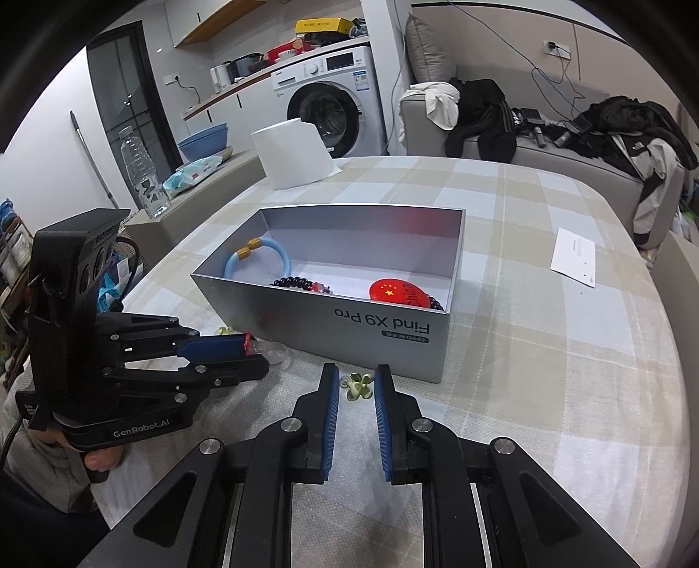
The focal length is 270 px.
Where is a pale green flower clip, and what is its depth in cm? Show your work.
Pixel: (359, 387)
Edge pixels: (356, 372), (356, 400)
Size in pixels = 400 − 372 = 28 px
True size ≈ 1.7 cm
Distance = focal length × true size / size in pixels = 270 × 1.7 / 28 = 16.4 cm
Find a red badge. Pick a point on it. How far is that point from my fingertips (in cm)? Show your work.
Where the fingertips would meet: at (359, 377), depth ≈ 12.9 cm
Red badge: at (396, 294), depth ≈ 17.7 cm
Forward = object depth − fingertip depth = 17.7 − 12.9 = 4.8 cm
Right of the fingertips ≈ 2.4 cm
Down from the fingertips ≈ -4.2 cm
Total distance = √(forward² + right² + down²) = √(4.8² + 2.4² + (-4.2)²) = 6.8 cm
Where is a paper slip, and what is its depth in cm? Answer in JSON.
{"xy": [575, 258], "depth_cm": 20.0}
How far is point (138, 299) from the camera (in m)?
0.29
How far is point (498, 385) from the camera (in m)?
0.14
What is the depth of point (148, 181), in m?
0.38
